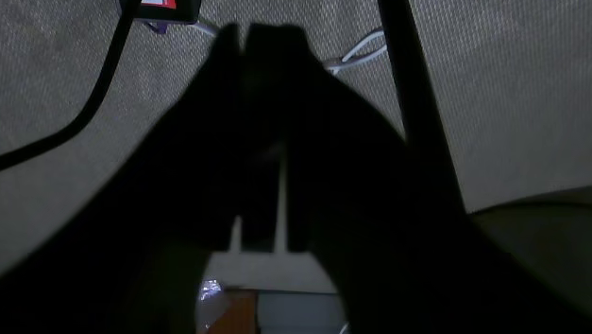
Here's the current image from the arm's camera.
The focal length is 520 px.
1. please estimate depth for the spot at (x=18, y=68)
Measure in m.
~0.527 m.
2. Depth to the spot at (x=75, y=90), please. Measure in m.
~0.555 m.
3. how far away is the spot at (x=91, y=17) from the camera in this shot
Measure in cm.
~47.9 cm.
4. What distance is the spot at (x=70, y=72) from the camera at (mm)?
~535 mm.
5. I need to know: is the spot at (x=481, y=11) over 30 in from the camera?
No.
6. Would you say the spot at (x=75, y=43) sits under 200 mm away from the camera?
No.
